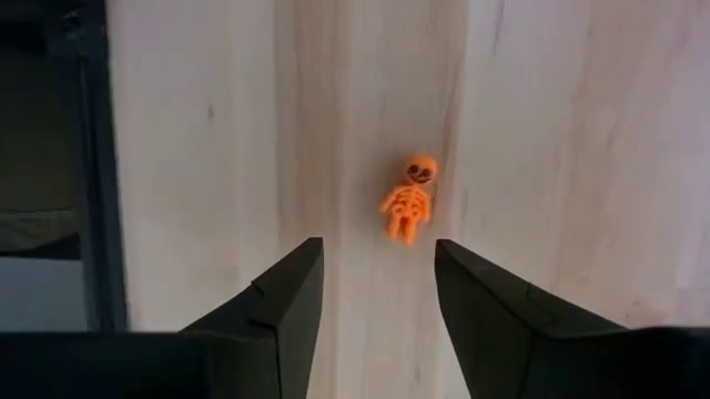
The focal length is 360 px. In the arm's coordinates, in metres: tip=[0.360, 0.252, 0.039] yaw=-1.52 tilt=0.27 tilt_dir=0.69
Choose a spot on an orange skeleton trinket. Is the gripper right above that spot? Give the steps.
Orange skeleton trinket: at (409, 201)
Going straight down, the gripper lands at: (393, 234)
Gap right in the picture: about 0.006 m
Gap up in the picture: about 0.014 m
Picture right, in the arm's axes = (cos(yaw), sin(yaw)) = (cos(-1.52), sin(-1.52)) = (0.051, -0.999)
Picture up, in the arm's axes = (-sin(yaw), cos(yaw)) = (0.999, 0.051)
Move = gap right * picture right + gap up * picture up = 0.006 * (0.051, -0.999) + 0.014 * (0.999, 0.051) = (0.014, -0.005) m
New position = tip + move = (0.360, 0.252) + (0.014, -0.005) = (0.374, 0.247) m
Distance to move = sqrt(0.014^2 + (-0.005)^2) = 0.015 m
Lined up (within 0.02 m)? 0.015 < 0.02, so yes
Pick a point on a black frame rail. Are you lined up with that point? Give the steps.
Black frame rail: at (94, 167)
Going straight down, the gripper lands at: (393, 234)
Gap right in the picture: about -0.124 m
Gap up in the picture: about 0.025 m
Picture right, in the arm's axes = (cos(yaw), sin(yaw)) = (cos(-1.52), sin(-1.52)) = (0.051, -0.999)
Picture up, in the arm's axes = (-sin(yaw), cos(yaw)) = (0.999, 0.051)
Move = gap right * picture right + gap up * picture up = -0.124 * (0.051, -0.999) + 0.025 * (0.999, 0.051) = (0.019, 0.125) m
New position = tip + move = (0.360, 0.252) + (0.019, 0.125) = (0.379, 0.377) m
Distance to move = sqrt(0.019^2 + 0.125^2) = 0.126 m
Lined up (within 0.02 m)? 0.126 >= 0.02, so no
